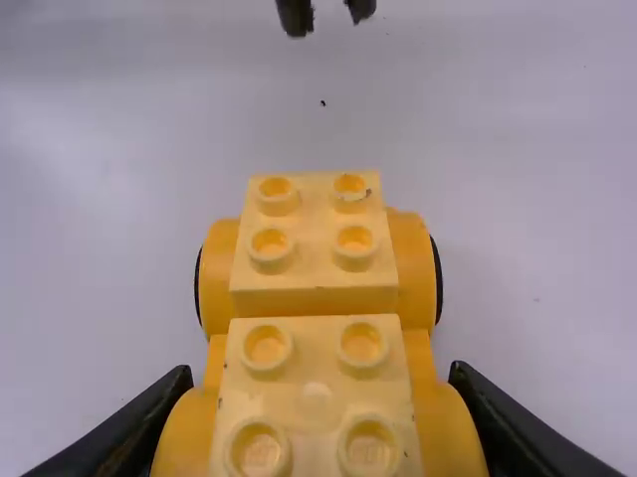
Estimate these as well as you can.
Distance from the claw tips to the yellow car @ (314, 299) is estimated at 3.2 cm.
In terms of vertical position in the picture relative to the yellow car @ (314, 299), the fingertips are further down.
